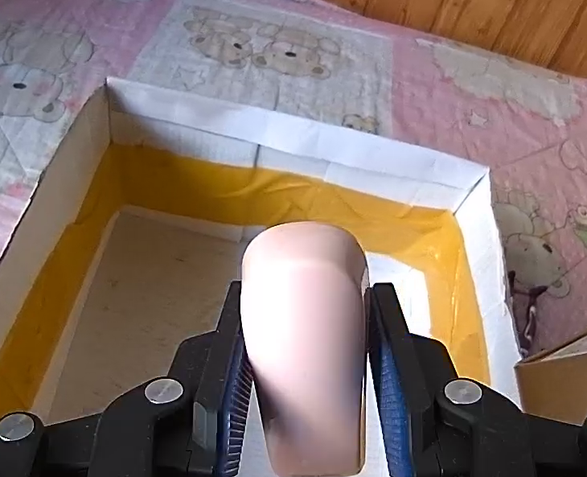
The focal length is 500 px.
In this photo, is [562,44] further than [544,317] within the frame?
Yes

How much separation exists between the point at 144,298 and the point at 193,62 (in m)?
0.24

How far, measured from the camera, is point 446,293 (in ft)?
0.94

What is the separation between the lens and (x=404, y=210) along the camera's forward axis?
0.29 metres

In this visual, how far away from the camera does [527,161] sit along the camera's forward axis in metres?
0.46

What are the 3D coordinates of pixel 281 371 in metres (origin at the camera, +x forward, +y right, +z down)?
(0.100, -0.002, 0.027)

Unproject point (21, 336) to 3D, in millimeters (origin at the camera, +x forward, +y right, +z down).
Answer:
(227, -140, 55)

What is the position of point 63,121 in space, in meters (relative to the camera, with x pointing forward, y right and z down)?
(0.375, -0.193, -0.093)

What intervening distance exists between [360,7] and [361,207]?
14.53 inches

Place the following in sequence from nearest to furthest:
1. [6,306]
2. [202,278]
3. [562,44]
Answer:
[6,306] → [202,278] → [562,44]

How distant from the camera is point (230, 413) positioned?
0.276ft

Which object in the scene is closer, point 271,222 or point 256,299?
point 256,299

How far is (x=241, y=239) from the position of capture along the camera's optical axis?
34.4cm

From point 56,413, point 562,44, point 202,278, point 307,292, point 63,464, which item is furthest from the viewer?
point 562,44

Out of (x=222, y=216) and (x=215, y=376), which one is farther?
(x=222, y=216)

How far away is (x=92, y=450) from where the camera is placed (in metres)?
0.07

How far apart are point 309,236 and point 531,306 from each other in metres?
0.32

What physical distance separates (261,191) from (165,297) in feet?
0.30

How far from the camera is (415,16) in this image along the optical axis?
55.8 centimetres

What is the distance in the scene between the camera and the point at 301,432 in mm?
105

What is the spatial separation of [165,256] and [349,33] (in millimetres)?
346

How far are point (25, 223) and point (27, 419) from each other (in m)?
0.16

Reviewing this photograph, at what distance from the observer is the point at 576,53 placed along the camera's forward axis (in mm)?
569
